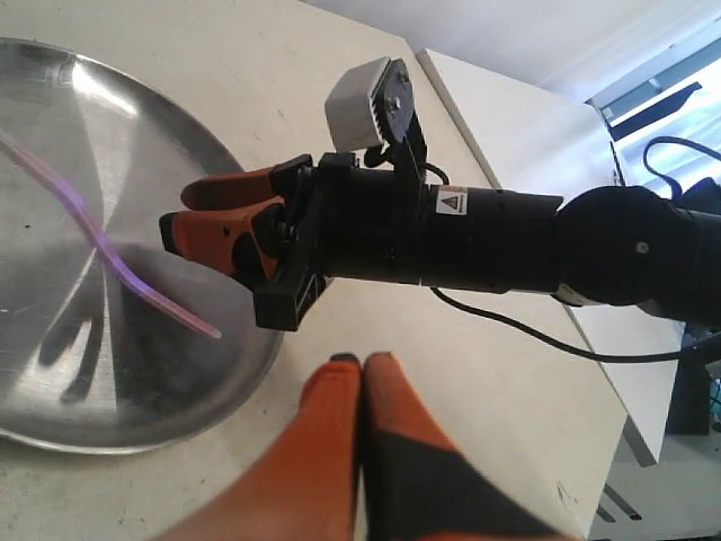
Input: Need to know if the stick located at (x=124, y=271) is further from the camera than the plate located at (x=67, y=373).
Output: yes
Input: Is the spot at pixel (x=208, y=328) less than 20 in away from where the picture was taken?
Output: yes
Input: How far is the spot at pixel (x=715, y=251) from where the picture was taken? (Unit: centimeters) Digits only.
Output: 25.2
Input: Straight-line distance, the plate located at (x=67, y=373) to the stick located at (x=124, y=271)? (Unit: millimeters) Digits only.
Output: 71
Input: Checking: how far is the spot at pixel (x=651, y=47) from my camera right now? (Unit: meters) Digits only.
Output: 1.804
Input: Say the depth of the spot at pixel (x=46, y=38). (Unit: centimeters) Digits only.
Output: 37.5
